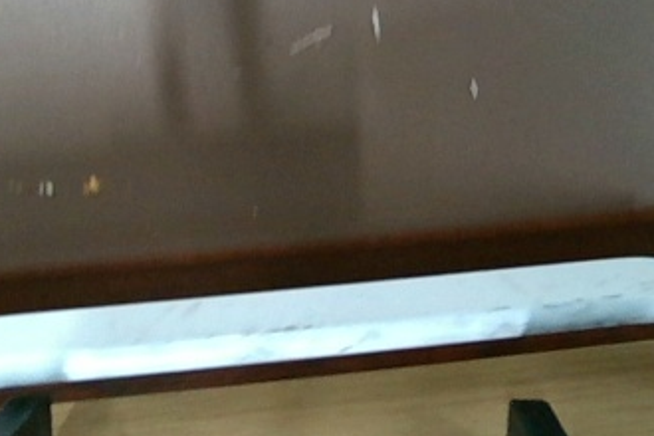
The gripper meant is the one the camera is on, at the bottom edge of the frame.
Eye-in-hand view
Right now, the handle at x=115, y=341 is 4.2 centimetres from the gripper tips.
